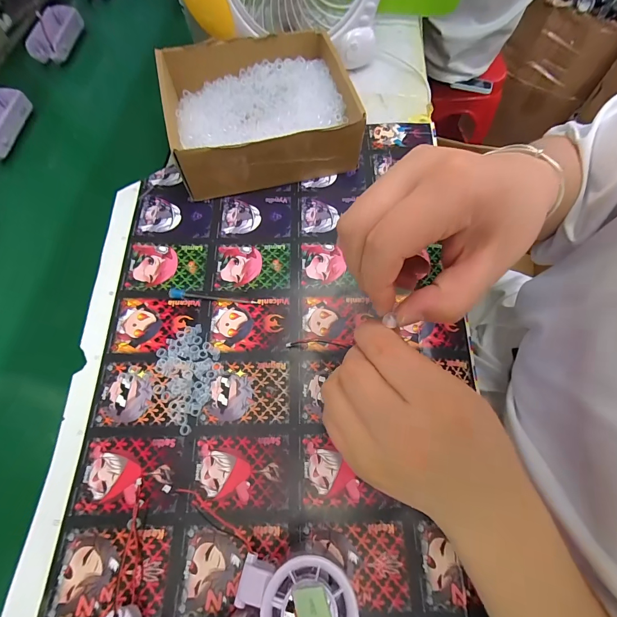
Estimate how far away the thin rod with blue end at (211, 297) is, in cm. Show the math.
Opposite edges: (169, 296), (256, 301)
Actual span ≈ 9.0 cm
Span in pixels = √((256 - 169)² + (301 - 296)²) = 87 px
Focal length ≈ 330 px
Depth = focal length · actual span / span in pixels = 330 · 9.0 / 87 = 34.1 cm
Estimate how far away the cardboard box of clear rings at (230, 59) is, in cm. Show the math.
Opposite edges: (165, 130), (360, 99)
Actual span ≈ 23.7 cm
Span in pixels = √((360 - 165)² + (130 - 99)²) = 197 px
Depth = focal length · actual span / span in pixels = 330 · 23.7 / 197 = 39.7 cm
